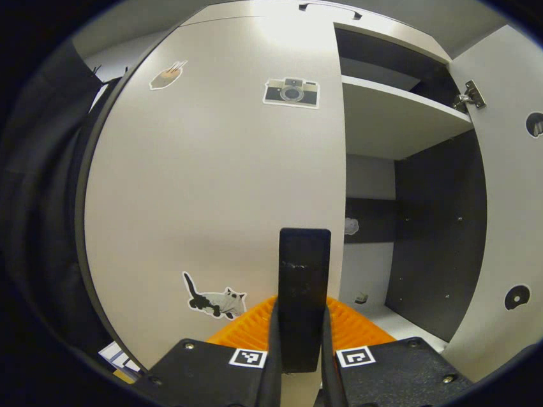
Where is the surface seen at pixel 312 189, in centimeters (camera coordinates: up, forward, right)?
(1.3, 16.3, 3.4)

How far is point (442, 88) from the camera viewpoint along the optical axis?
21.7 cm

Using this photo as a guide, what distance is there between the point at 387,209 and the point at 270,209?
42.7cm

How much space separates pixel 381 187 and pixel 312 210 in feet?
1.303

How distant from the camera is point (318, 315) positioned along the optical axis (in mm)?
113

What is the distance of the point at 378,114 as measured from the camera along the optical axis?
23.7cm

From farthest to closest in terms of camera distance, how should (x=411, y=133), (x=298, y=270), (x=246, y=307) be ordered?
1. (x=411, y=133)
2. (x=246, y=307)
3. (x=298, y=270)

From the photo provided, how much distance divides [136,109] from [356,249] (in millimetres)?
533

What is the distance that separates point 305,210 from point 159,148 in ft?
0.480

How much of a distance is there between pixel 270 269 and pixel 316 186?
8.6cm

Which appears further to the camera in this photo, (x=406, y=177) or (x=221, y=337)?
(x=406, y=177)

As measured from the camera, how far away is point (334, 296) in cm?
15.0

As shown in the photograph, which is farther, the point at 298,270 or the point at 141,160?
the point at 141,160

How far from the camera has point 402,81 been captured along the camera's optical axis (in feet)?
0.969

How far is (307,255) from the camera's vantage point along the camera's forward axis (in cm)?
11.7

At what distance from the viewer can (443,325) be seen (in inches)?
8.09

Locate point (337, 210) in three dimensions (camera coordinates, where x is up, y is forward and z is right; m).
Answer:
(-0.006, 0.162, 0.054)

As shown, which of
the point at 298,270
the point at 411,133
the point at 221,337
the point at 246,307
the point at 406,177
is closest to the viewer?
the point at 221,337

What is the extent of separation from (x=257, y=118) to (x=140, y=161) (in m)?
0.119

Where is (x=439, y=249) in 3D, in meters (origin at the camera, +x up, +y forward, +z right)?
(-0.102, 0.278, 0.311)

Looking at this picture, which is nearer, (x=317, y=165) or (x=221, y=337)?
(x=221, y=337)

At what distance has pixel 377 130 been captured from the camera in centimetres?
29.2

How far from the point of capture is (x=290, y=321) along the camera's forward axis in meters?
0.115
